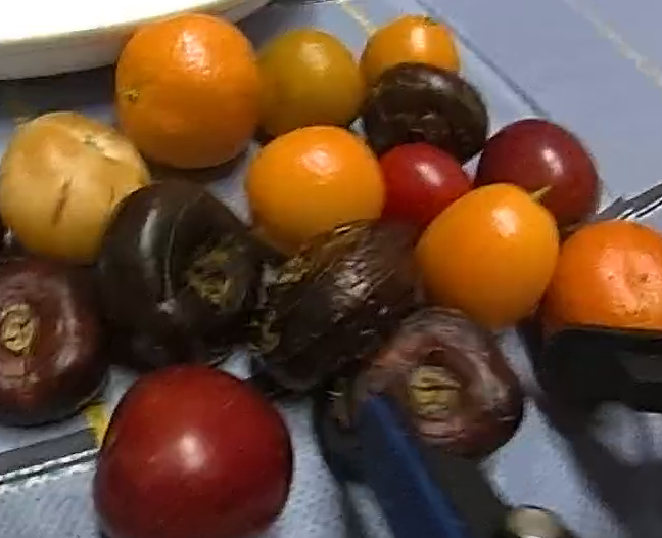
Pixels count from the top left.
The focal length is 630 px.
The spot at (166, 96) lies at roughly 16.3 cm from the camera.
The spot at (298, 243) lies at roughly 15.7 cm from the camera.
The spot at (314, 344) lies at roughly 13.2 cm from the camera.
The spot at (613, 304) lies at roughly 14.7 cm from the camera.
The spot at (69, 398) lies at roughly 12.6 cm from the camera.
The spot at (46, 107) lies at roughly 19.8 cm from the camera.
